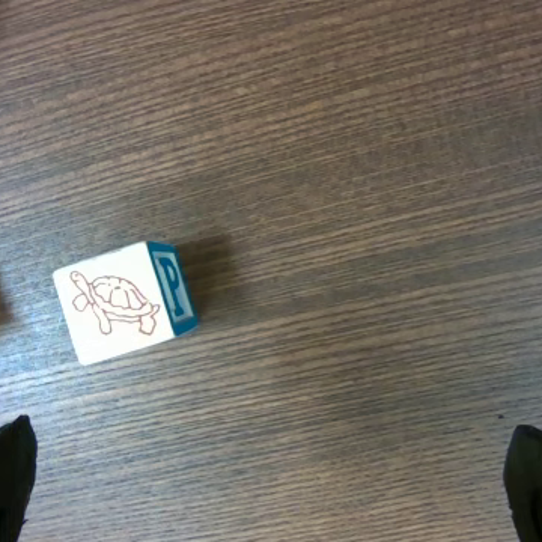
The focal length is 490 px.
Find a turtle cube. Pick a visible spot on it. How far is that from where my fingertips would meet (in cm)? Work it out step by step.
Where the fingertips would meet: at (269, 448), depth ≈ 9.5 cm
Turtle cube: at (122, 288), depth ≈ 14.2 cm
Ahead = object depth - fingertip depth = 14.2 - 9.5 = 4.7 cm
Right of the fingertips ≈ -4.3 cm
Down from the fingertips ≈ -2.9 cm
Distance = √(ahead² + right² + down²) = √(4.7² + (-4.3)² + (-2.9)²) = 7.0 cm
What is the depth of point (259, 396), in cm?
16.9
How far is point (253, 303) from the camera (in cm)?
16.9
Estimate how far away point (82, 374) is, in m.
0.17
